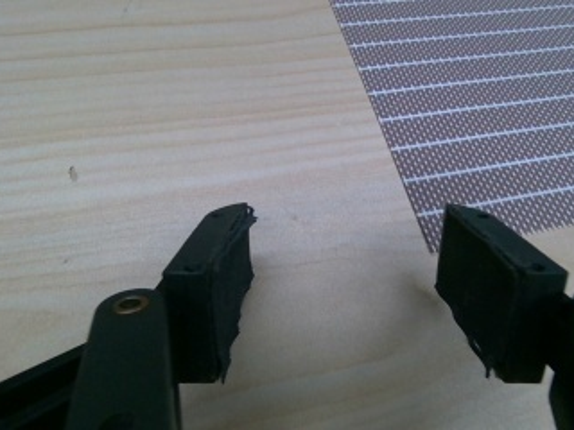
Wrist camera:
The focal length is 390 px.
What's the straight distance from the point at 318,221 over to the point at 235,108, in centimetres?
=> roughly 5.2 cm
Depth to the point at 345,389, please. Measure in centimetres.
=> It's 9.7 cm away.
Range to the point at 235,108, in centimetres?
=> Depth: 13.7 cm.
